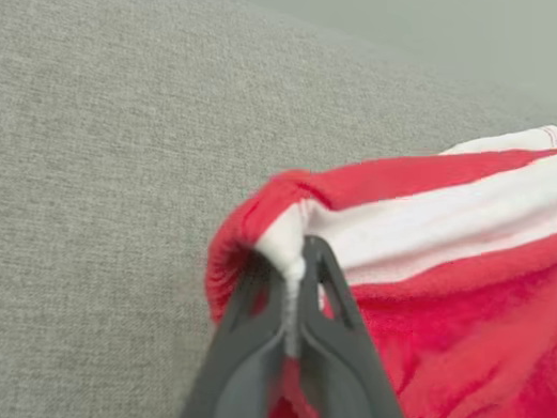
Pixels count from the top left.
<question>Does pixel (445,34) lie farther from the camera than pixel (30,273)?</question>
<answer>Yes</answer>
<question>Estimate the distance between the camera and pixel (78,34). Measure in m.</question>
<answer>0.230</answer>
<question>I'd like the distance from the camera to pixel (526,190). Measure in m.</question>
<answer>0.212</answer>
<question>Tell me how far it is between pixel (526,190) and pixel (445,34). Measure in m.</question>
<answer>0.600</answer>
<question>Can you tell if pixel (405,65) is closer to the camera than pixel (127,408)?</question>
<answer>No</answer>
<question>Determine the distance from pixel (405,65) to pixel (261,15). Measure in m.</question>
<answer>0.103</answer>
